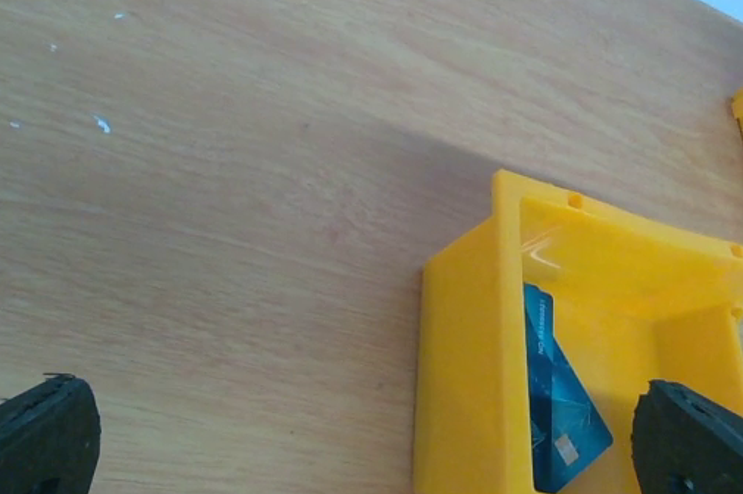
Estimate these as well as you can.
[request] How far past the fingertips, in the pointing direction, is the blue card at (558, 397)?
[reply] 122 mm.
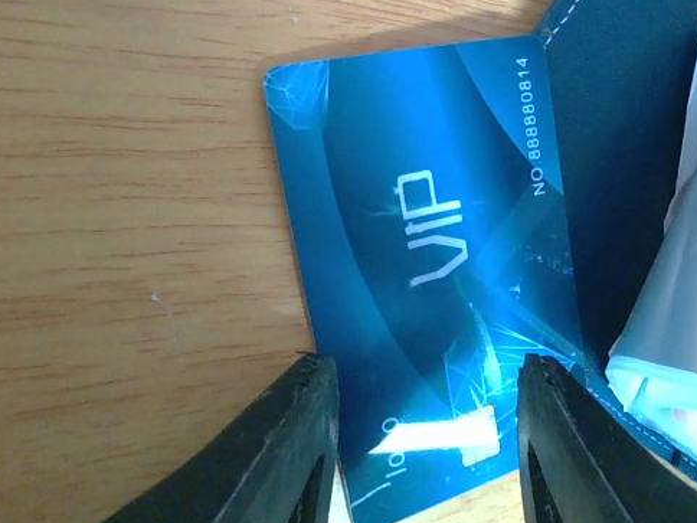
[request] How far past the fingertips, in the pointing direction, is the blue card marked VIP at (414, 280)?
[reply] 13 mm.
